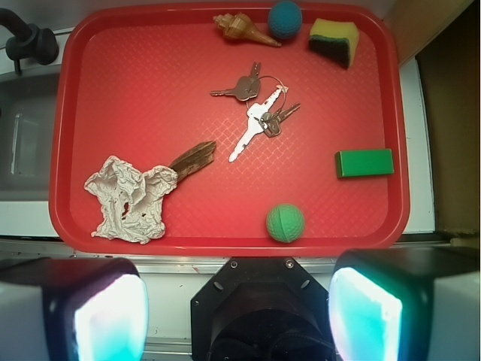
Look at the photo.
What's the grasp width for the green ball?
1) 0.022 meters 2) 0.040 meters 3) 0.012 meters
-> 2) 0.040 meters
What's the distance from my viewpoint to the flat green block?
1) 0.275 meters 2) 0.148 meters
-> 1) 0.275 meters
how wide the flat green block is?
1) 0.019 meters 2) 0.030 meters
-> 2) 0.030 meters
